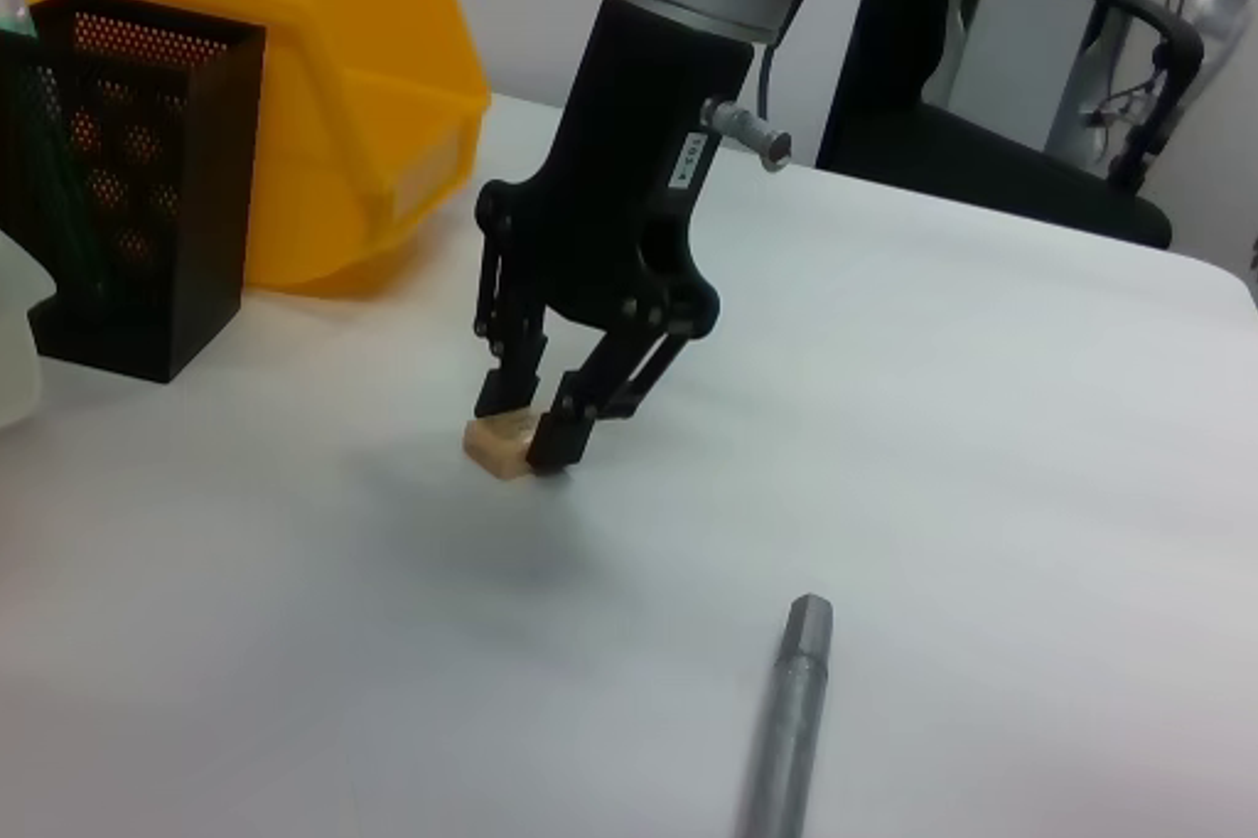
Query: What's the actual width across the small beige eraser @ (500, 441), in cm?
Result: 2.1
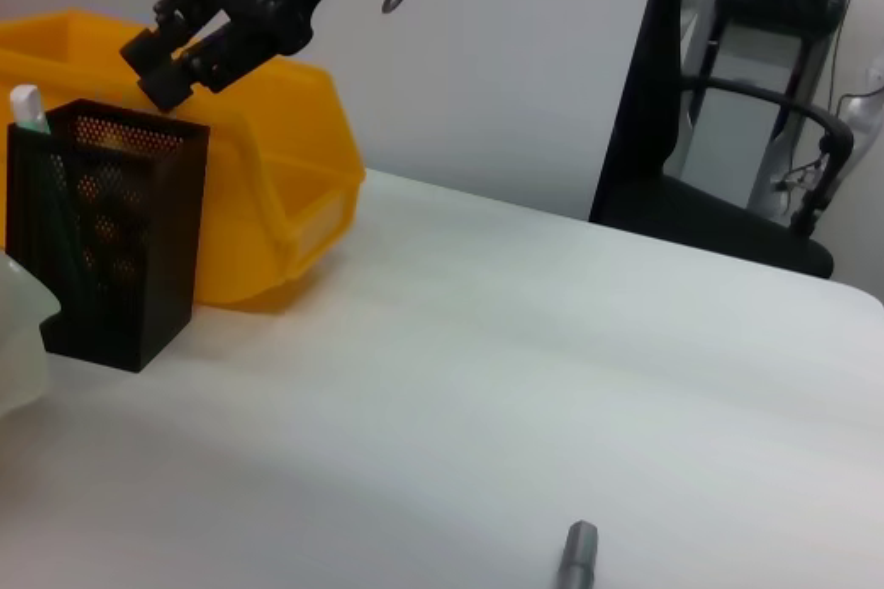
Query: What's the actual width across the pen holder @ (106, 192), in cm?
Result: 9.5
